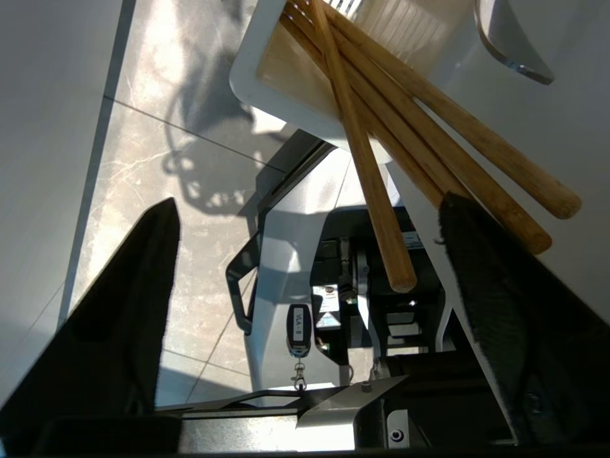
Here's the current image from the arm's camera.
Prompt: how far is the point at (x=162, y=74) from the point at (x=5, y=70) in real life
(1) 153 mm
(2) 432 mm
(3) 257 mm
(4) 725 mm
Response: 2

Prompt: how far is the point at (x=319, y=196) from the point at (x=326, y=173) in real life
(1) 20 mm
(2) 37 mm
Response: 2

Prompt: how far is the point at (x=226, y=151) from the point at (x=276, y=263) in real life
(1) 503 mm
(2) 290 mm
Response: 2

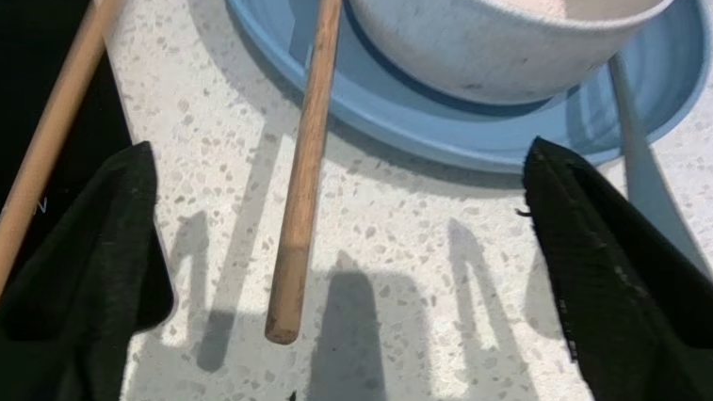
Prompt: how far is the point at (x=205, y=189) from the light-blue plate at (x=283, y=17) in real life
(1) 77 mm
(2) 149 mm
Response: 1

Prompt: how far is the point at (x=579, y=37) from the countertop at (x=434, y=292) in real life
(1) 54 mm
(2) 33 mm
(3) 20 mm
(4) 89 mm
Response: 4

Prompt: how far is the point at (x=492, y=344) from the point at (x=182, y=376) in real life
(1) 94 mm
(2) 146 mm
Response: 1

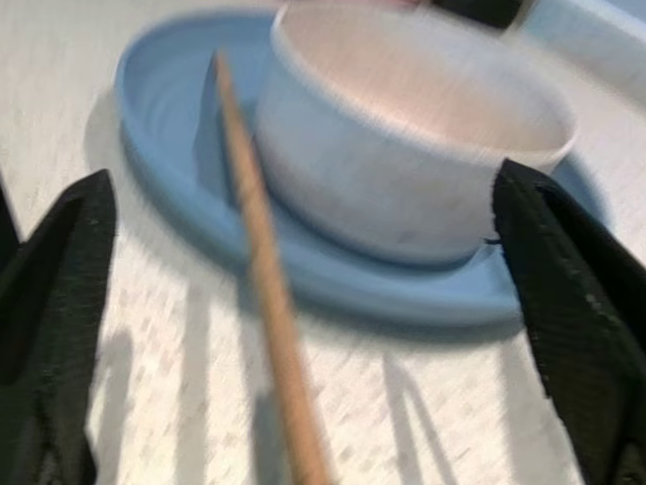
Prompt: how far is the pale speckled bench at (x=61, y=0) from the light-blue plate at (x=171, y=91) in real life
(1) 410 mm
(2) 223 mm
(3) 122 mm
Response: 3

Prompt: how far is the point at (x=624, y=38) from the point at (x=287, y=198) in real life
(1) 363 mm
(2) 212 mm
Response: 1

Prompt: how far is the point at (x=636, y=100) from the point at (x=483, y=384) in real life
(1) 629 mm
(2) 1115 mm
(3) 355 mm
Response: 3

